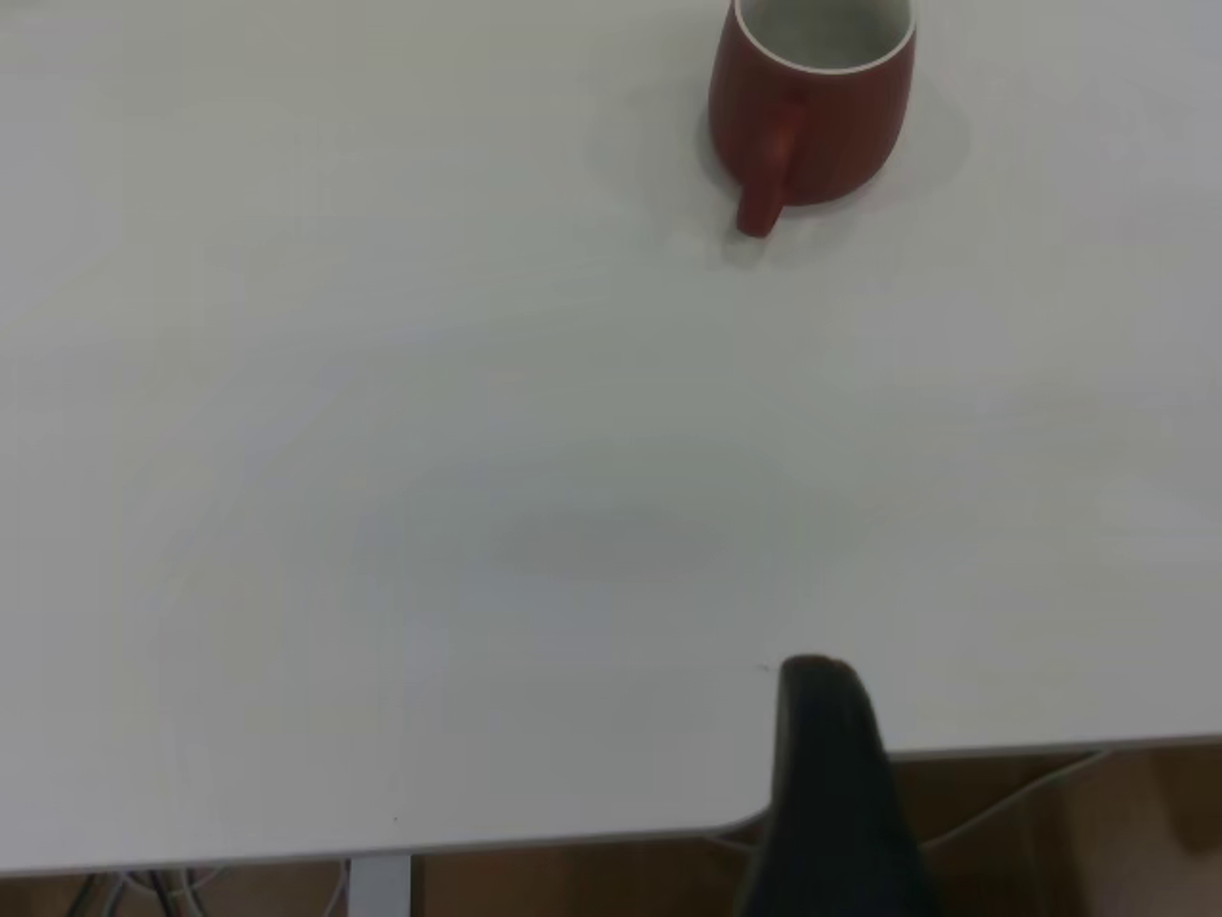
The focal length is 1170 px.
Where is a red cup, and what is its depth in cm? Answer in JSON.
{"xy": [812, 75], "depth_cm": 49.8}
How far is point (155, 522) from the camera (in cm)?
50.0
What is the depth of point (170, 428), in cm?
51.8
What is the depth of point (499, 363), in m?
0.533
